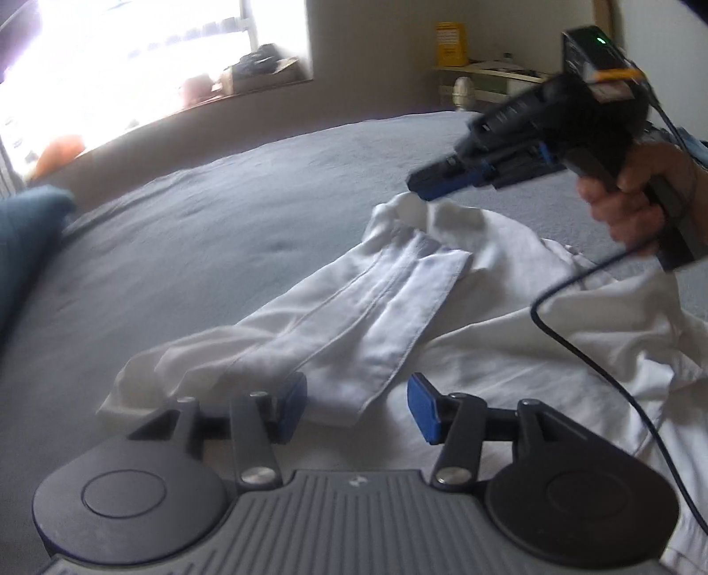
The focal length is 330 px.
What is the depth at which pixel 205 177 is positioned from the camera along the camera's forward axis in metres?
0.615

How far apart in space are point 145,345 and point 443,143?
2.105 feet

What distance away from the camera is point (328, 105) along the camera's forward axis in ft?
4.498

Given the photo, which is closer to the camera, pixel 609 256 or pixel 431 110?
pixel 609 256

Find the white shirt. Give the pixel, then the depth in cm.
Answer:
[376, 310], 22.9 cm

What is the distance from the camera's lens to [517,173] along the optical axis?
0.208 m

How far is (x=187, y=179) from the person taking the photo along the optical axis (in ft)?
2.061

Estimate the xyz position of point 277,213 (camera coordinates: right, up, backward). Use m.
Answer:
(-0.102, 0.115, -0.420)

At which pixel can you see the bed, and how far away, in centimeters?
(221, 212), 44.9 centimeters

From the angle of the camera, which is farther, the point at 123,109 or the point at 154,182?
the point at 123,109

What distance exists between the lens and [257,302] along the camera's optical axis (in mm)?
282

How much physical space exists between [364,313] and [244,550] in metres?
0.192

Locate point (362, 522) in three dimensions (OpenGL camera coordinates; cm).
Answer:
(0.1, -3.9, -4.8)

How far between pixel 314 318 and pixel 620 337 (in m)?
0.219

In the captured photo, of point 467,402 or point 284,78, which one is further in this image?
point 284,78

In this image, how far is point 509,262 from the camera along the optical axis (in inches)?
10.57

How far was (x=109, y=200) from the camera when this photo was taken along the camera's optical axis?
3.558 feet

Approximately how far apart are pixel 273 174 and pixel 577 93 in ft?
1.702

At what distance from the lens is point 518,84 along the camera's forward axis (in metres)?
1.160
